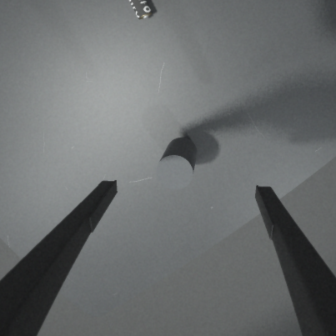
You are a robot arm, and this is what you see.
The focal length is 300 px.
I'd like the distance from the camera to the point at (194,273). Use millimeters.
261

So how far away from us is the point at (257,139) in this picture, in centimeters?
20.8

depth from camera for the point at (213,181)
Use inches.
8.9

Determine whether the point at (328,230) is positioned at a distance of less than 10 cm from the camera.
no

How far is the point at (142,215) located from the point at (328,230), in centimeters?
15.8

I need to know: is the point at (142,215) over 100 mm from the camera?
yes

